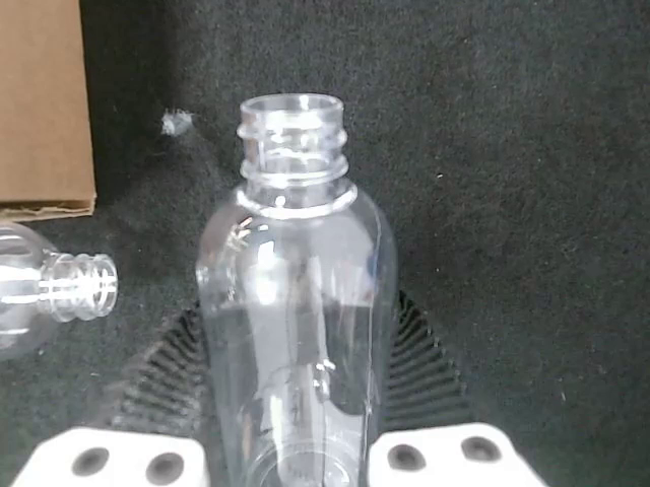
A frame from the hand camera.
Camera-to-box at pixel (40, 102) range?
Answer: about 119 millimetres
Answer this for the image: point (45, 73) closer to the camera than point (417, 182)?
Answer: yes
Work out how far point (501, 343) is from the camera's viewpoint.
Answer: about 152 millimetres
